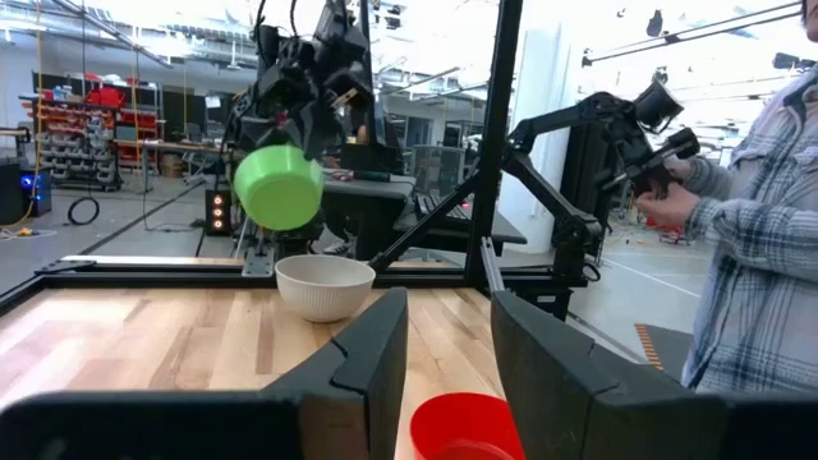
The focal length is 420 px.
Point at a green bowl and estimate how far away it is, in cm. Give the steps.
Position in the image: (279, 179)
Edge pixels: (234, 187), (322, 187)
Apparent size = 322 - 234 = 88 px
Actual size ~ 11.4 cm
Distance from the camera = focal length * actual size / apparent size = 420 * 11.4 / 88 = 54.4 cm
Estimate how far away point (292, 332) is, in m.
0.581
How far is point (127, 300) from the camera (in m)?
0.619
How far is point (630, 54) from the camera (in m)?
3.977
